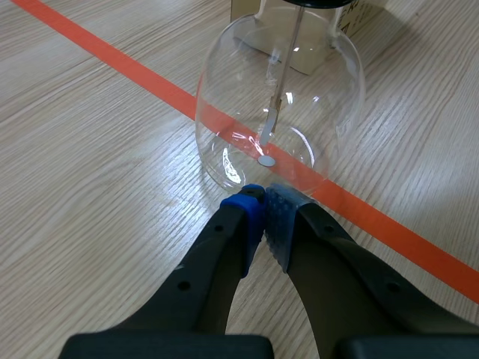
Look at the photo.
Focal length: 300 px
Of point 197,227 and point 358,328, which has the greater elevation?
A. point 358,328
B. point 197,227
A
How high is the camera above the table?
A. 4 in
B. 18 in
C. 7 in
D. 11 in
C
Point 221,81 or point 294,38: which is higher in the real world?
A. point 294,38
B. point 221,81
A
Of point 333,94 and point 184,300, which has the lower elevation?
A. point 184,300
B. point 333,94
B
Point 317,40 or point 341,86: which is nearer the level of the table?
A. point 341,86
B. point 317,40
A
